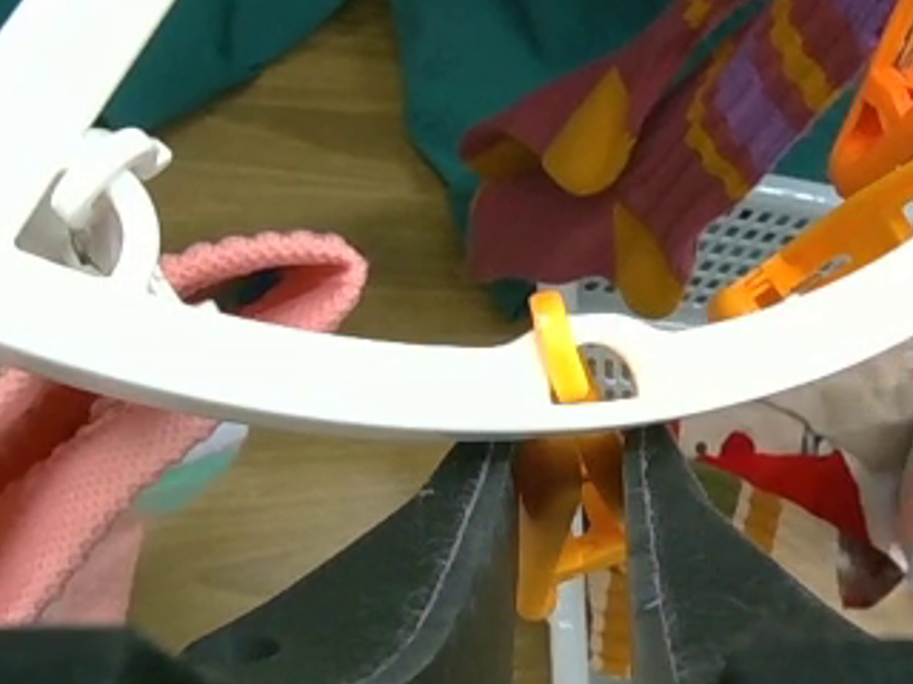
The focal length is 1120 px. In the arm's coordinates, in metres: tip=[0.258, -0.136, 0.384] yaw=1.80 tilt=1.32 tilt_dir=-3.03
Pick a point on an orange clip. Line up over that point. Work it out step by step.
Orange clip: pixel (560, 528)
Spot straight below the gripper: (575, 442)
Offset right in the picture ≈ -0.002 m
Offset up in the picture ≈ -0.011 m
Picture right, in the arm's axes = (cos(yaw), sin(yaw)) = (cos(1.80), sin(1.80)) = (-0.227, 0.974)
Picture up, in the arm's axes = (-sin(yaw), cos(yaw)) = (-0.974, -0.227)
Move = offset right · picture right + offset up · picture up = -0.002 · (-0.227, 0.974) + (-0.011) · (-0.974, -0.227) = (0.011, 0.001) m
Target = tip + move = (0.258, -0.136) + (0.011, 0.001) = (0.269, -0.135) m
Length of the move = √(0.011² + 0.001²) = 0.011 m
Already lined up (within 0.02 m)? 0.011 < 0.02, so yes
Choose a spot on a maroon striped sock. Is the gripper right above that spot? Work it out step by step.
Maroon striped sock: pixel (731, 132)
Spot straight below the gripper: (575, 442)
Offset right in the picture ≈ 0.088 m
Offset up in the picture ≈ 0.131 m
Picture right, in the arm's axes = (cos(yaw), sin(yaw)) = (cos(1.80), sin(1.80)) = (-0.227, 0.974)
Picture up, in the arm's axes = (-sin(yaw), cos(yaw)) = (-0.974, -0.227)
Move = offset right · picture right + offset up · picture up = 0.088 · (-0.227, 0.974) + 0.131 · (-0.974, -0.227) = (-0.148, 0.056) m
Target = tip + move = (0.258, -0.136) + (-0.148, 0.056) = (0.110, -0.080) m
Length of the move = √((-0.148)² + 0.056²) = 0.158 m
Lined up (within 0.02 m)? 0.158 ≥ 0.02, so no
